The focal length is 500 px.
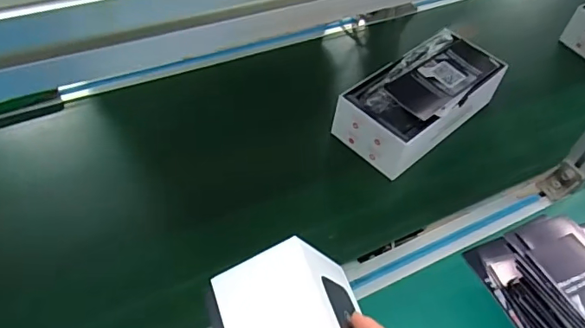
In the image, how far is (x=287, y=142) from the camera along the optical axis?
2.351 feet

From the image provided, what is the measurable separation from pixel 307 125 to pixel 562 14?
22.75 inches

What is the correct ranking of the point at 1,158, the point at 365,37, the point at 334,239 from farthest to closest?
1. the point at 365,37
2. the point at 1,158
3. the point at 334,239

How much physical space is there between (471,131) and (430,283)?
302 millimetres

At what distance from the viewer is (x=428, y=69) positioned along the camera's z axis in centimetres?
73.0

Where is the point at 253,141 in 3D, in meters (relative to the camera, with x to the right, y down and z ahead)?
(-0.056, -0.032, 0.708)

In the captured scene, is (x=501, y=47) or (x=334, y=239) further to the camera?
(x=501, y=47)

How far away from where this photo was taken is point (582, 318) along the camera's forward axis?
1.576 feet

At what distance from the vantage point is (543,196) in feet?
2.279

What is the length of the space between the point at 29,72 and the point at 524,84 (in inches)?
31.94

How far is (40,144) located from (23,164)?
34mm

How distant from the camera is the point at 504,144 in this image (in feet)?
2.518

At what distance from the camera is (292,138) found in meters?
0.725

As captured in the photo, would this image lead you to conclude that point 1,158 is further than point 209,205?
Yes

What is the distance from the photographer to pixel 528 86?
2.941 ft

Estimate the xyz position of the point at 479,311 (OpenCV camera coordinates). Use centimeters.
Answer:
(21.5, 16.9, 57.8)

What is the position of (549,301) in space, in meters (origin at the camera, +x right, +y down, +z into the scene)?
(0.263, 0.140, 0.513)

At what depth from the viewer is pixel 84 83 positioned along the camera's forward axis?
2.453 feet

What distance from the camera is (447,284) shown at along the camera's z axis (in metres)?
0.593

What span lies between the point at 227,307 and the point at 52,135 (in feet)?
1.561

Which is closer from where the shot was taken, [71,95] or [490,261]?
[490,261]

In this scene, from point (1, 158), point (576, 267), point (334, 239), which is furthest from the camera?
point (1, 158)

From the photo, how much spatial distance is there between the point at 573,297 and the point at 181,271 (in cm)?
40.7
